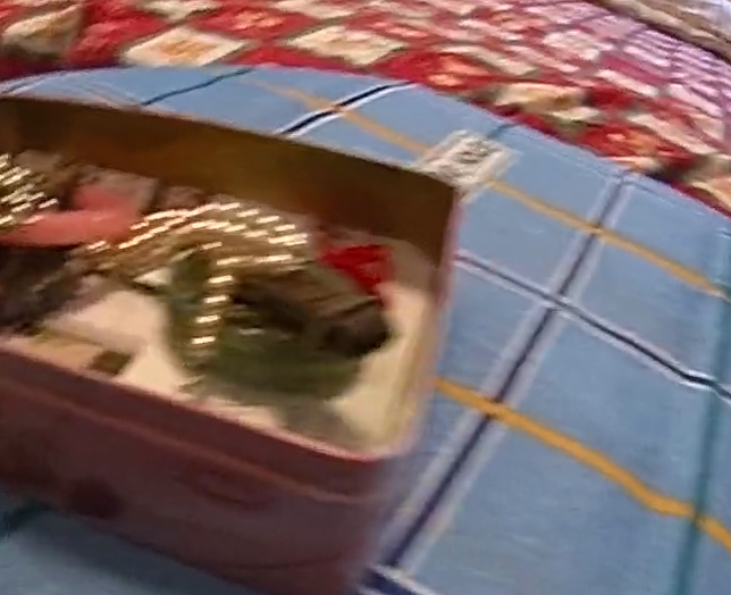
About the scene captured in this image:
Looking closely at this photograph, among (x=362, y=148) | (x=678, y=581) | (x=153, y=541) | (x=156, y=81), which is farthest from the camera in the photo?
(x=156, y=81)

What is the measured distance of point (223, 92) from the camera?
38.9 cm

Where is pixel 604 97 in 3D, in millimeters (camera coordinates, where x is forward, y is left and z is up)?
(572, -217, 178)

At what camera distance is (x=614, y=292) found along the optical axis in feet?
0.97

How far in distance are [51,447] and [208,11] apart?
56.7 cm

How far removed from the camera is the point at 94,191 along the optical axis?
24.9 cm

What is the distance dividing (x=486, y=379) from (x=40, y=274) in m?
0.15

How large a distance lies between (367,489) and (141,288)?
0.14 metres

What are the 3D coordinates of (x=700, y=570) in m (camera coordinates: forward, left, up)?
(0.177, -0.104, -0.071)

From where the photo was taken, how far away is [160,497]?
0.14 m

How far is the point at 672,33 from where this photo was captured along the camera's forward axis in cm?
166.3

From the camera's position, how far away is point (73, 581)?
13.7cm

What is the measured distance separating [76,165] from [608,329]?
0.23m

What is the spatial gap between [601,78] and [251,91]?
0.55m

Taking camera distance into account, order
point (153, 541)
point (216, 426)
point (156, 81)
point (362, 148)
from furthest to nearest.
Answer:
point (156, 81) → point (362, 148) → point (153, 541) → point (216, 426)

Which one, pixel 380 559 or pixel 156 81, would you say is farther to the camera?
pixel 156 81

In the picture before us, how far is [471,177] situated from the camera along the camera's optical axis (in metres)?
0.36

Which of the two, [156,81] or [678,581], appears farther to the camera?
[156,81]

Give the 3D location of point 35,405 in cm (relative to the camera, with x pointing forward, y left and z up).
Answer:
(13.4, 6.9, -2.2)

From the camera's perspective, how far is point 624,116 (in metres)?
0.56

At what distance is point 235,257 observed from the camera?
203 mm

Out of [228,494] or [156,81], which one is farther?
[156,81]

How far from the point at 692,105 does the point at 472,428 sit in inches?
31.48
